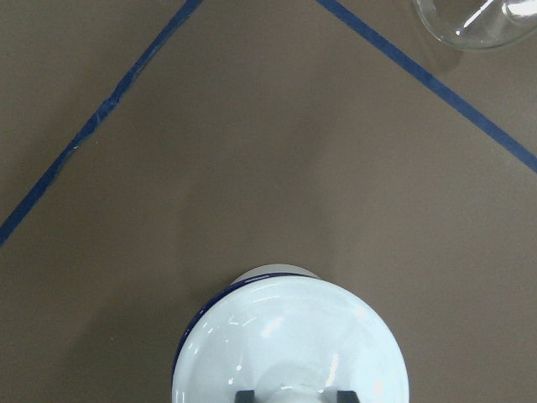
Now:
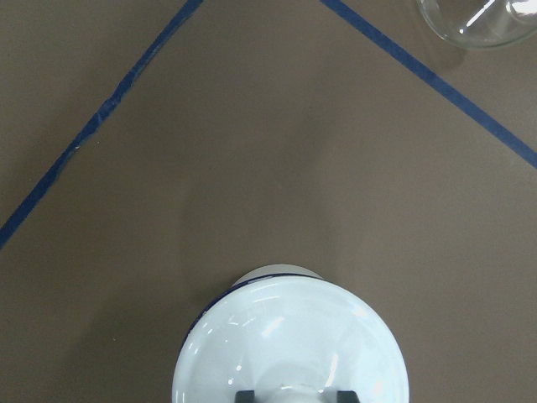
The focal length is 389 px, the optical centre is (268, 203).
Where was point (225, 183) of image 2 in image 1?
[223, 183]
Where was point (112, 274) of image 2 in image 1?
[110, 274]
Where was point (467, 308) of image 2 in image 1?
[464, 307]
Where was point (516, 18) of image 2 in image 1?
[512, 20]
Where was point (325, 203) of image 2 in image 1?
[322, 203]
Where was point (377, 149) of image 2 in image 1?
[375, 150]
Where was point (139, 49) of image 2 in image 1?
[138, 49]
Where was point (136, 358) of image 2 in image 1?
[134, 358]
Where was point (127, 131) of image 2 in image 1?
[125, 131]
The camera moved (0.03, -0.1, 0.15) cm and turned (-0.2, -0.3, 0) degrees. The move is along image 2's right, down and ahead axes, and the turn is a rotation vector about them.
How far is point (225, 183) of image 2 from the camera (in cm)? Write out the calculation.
In image 1: (223, 183)
Lens distortion: small
Corrected for the turn = (223, 183) rotated by (0.2, 0.3, 0) degrees = (225, 182)
Disparity in y = 182 - 183 = -1 px, too small to triangulate
Depth by eye: about 29.5 cm
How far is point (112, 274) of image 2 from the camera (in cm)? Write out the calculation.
In image 1: (110, 274)
Lens distortion: small
Corrected for the turn = (110, 274) rotated by (0.2, 0.3, 0) degrees = (112, 272)
Disparity in y = 272 - 274 = -2 px, too small to triangulate
Depth by eye: about 29.2 cm
